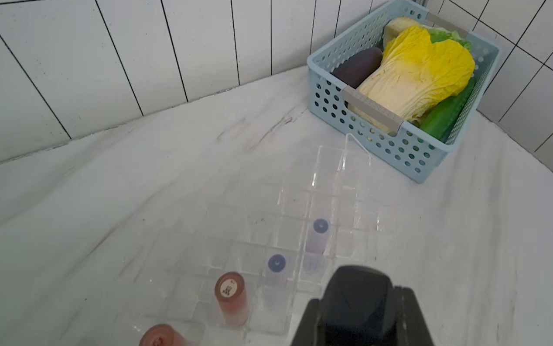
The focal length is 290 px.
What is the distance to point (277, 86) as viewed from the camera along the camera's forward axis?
44.3 cm

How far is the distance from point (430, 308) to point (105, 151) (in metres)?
0.379

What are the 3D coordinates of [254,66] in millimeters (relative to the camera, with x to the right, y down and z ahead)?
(-29, -157, 466)

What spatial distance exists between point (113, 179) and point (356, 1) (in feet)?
1.419

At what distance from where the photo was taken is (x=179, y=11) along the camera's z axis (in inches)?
14.26

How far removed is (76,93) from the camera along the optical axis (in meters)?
0.372

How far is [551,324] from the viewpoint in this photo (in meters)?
0.268

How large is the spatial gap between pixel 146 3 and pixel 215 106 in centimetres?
12.9

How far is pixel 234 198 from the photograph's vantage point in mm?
341

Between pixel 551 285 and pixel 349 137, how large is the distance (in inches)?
11.30

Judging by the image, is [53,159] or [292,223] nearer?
[292,223]

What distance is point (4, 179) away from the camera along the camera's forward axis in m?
0.355

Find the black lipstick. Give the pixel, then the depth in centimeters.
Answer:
(357,315), 7.9 centimeters

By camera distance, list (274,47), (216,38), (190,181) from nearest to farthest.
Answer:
(190,181)
(216,38)
(274,47)

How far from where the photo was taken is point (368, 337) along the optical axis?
0.075 metres

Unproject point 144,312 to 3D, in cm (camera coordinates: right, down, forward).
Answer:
(-10.3, 10.5, 28.5)

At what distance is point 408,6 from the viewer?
1.563 ft

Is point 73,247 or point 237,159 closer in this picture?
point 73,247
